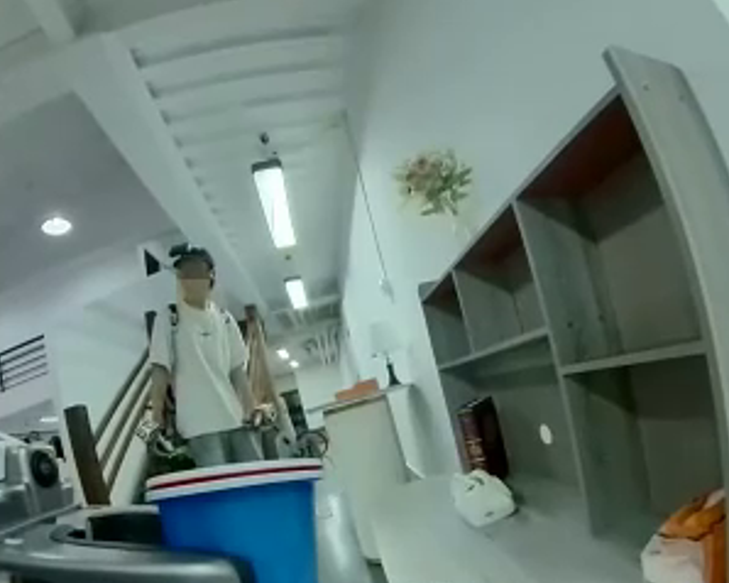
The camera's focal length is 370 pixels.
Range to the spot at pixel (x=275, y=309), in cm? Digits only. 419.3
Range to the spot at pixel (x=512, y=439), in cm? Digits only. 92.6
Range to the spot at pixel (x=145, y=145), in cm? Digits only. 213.8
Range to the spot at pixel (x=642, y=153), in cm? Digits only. 45.2
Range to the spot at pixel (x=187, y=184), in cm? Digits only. 267.4
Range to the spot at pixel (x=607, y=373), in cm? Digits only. 49.7
